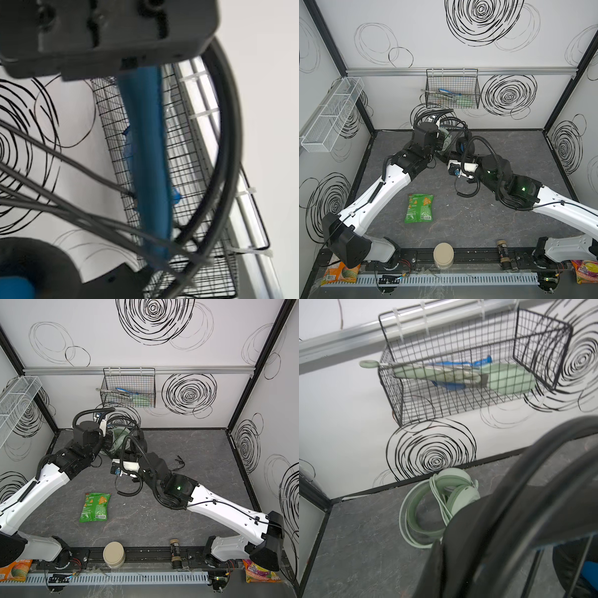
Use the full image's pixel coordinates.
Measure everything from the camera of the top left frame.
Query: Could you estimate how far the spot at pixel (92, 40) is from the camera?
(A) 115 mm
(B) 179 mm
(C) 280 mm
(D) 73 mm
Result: (A) 115 mm
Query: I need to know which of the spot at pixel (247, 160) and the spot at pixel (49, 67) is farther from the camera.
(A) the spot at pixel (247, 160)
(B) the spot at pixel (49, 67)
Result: (A) the spot at pixel (247, 160)
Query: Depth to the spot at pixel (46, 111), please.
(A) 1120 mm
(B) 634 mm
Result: (B) 634 mm
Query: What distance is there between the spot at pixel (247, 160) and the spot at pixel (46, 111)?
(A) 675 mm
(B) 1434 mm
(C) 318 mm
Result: (C) 318 mm
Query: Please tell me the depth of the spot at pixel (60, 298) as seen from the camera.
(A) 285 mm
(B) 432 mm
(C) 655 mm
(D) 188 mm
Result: (D) 188 mm
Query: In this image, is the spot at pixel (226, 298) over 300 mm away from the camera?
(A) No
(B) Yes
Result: (B) Yes
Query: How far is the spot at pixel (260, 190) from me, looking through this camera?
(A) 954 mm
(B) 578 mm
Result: (B) 578 mm
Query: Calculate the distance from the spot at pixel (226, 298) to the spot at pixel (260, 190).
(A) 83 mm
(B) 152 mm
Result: (B) 152 mm
